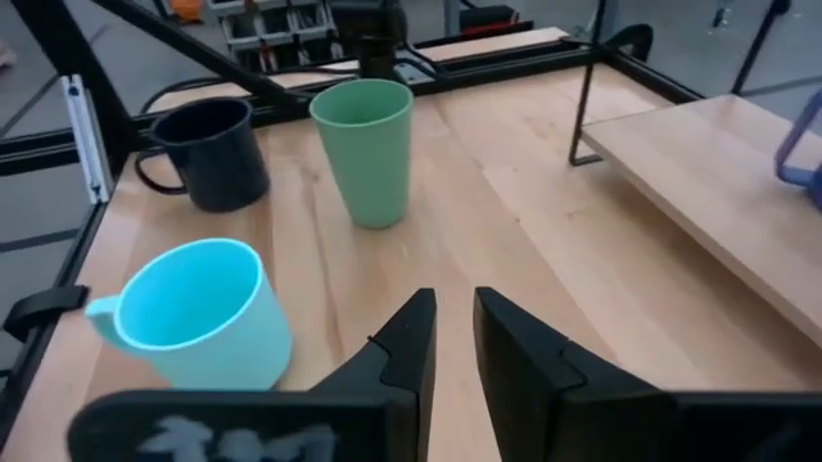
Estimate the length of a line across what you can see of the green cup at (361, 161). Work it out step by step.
True size ~ 13.4 cm
Endpoints: (361, 80), (361, 225)
Size in the image = 225 - 80 = 145 px
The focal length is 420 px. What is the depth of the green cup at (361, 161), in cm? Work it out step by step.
Distance = focal length * true size / size in the image = 420 * 13.4 / 145 = 38.8 cm
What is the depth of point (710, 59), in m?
2.590
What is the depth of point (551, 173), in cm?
45.7
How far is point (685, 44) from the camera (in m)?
2.783
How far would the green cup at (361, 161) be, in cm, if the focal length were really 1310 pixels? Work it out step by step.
Distance = focal length * true size / size in the image = 1310 * 13.4 / 145 = 121.1 cm
